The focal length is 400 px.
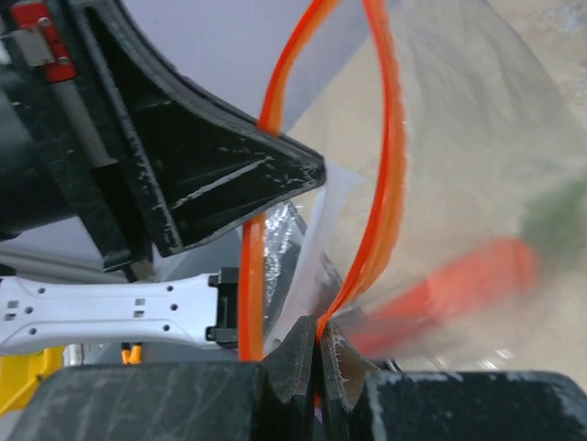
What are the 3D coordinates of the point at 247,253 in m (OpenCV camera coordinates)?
(-0.022, 0.016, 0.192)

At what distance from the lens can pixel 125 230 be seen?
151 mm

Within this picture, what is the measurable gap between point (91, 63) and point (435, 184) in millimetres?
370

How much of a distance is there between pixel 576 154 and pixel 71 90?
38.5 centimetres

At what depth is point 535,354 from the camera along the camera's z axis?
1.041ft

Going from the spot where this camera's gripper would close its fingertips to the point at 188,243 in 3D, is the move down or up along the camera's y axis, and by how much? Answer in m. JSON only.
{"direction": "up", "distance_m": 0.028}

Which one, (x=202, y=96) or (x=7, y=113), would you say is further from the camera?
(x=202, y=96)

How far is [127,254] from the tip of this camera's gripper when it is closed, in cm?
7.5

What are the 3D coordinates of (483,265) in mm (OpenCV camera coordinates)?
(181, 43, 365)

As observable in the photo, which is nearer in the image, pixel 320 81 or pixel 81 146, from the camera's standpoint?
pixel 81 146

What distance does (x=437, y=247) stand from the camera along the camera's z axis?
40.3 cm

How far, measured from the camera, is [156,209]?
15.8 cm

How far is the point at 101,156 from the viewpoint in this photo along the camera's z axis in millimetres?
136

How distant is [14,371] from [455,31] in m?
1.12

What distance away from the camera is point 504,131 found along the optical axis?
38.9 cm

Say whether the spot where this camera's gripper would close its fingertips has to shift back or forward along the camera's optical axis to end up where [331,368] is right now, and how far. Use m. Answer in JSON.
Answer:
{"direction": "back", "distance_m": 0.058}

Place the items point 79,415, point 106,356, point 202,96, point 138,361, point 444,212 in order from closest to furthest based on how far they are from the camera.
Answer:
point 79,415, point 202,96, point 444,212, point 138,361, point 106,356

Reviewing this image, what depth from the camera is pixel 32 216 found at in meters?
0.15

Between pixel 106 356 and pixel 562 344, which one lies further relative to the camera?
pixel 106 356

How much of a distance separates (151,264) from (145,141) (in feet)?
0.16

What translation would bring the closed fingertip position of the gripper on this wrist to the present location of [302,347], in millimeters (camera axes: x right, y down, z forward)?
(-7, -5, -44)

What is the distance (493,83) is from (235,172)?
35.5cm

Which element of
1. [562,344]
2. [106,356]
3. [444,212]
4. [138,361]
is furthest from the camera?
[106,356]

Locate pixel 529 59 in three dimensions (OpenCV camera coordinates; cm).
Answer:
(24.1, -16.5, 38.8)

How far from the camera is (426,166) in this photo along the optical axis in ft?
1.43

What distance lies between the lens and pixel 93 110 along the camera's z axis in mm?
128

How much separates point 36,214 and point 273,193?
95 millimetres
